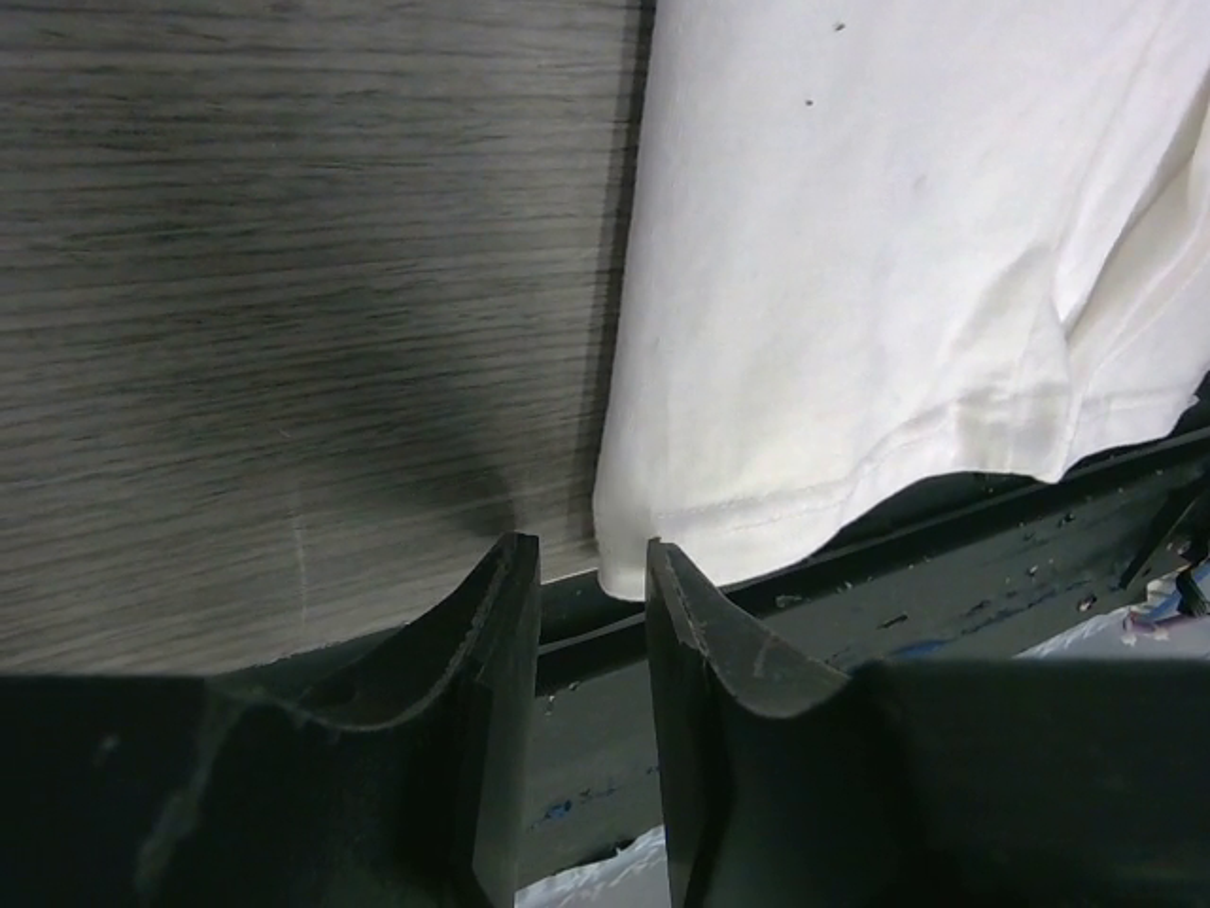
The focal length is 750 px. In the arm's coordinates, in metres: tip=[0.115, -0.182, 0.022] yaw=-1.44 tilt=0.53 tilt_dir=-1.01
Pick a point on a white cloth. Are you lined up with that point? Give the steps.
White cloth: pixel (917, 256)
Where the gripper would land: (566, 516)
Gap right in the picture ~ 0.080 m
Gap up in the picture ~ 0.044 m
Picture right, in the arm's axes = (cos(yaw), sin(yaw)) = (cos(-1.44), sin(-1.44)) = (0.130, -0.991)
Picture up, in the arm's axes = (-sin(yaw), cos(yaw)) = (0.991, 0.130)
Move = gap right * picture right + gap up * picture up = 0.080 * (0.130, -0.991) + 0.044 * (0.991, 0.130) = (0.054, -0.074) m
New position = tip + move = (0.115, -0.182) + (0.054, -0.074) = (0.169, -0.256) m
Length of the move = sqrt(0.054**2 + (-0.074)**2) = 0.092 m
Lined up (within 0.02 m)? 0.092 >= 0.02, so no
